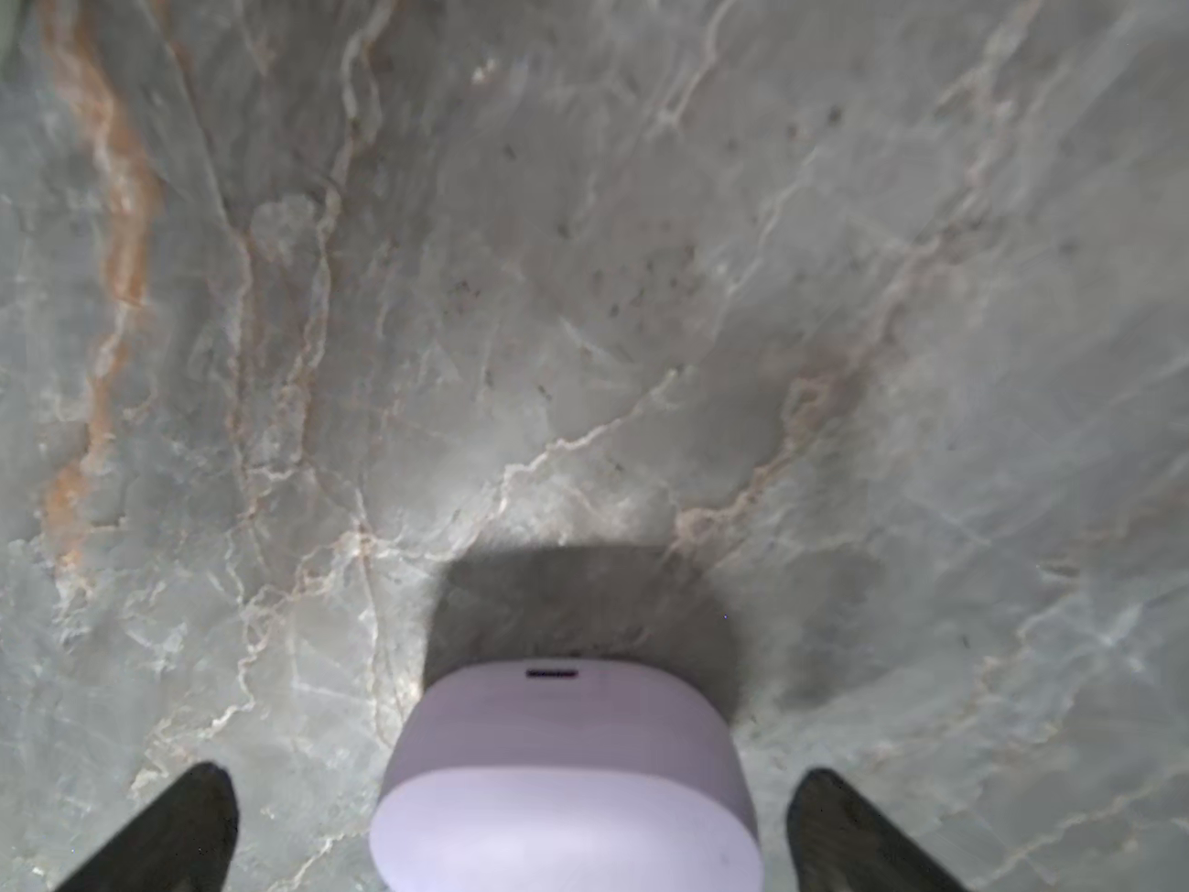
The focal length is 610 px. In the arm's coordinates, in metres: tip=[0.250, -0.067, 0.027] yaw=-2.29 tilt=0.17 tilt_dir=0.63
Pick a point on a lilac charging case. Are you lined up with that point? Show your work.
Lilac charging case: at (562, 830)
Where the gripper would land: (509, 797)
Offset right in the picture ~ 0.009 m
Offset up in the picture ~ 0.001 m
Picture right, in the arm's axes = (cos(yaw), sin(yaw)) = (cos(-2.29), sin(-2.29)) = (-0.659, -0.752)
Picture up, in the arm's axes = (-sin(yaw), cos(yaw)) = (0.752, -0.659)
Move = offset right * picture right + offset up * picture up = 0.009 * (-0.659, -0.752) + 0.001 * (0.752, -0.659) = (-0.005, -0.007) m
Goal = tip + move = (0.250, -0.067) + (-0.005, -0.007) = (0.245, -0.074) m
Distance to move = sqrt((-0.005)**2 + (-0.007)**2) = 0.009 m
Lined up (within 0.02 m)? 0.009 < 0.02, so yes
